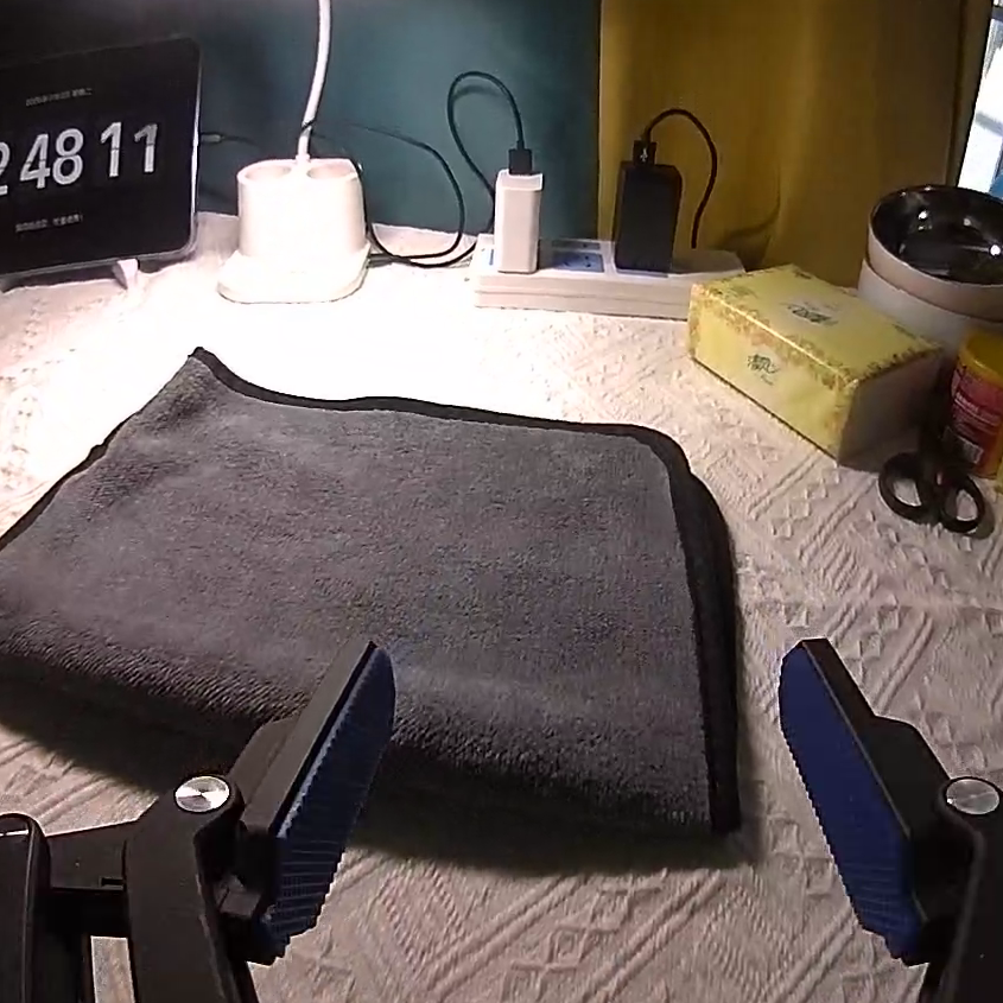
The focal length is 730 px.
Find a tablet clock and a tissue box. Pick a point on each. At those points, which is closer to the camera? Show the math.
Tablet clock: pixel (64, 159), depth ≈ 42.4 cm
Tissue box: pixel (797, 342), depth ≈ 36.3 cm
Depths: 36.3 < 42.4
Closer to the camera: tissue box
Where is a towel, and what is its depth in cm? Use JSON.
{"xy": [539, 578], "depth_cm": 27.1}
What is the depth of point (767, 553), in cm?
30.9
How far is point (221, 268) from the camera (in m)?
0.488
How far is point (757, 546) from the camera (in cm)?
31.2
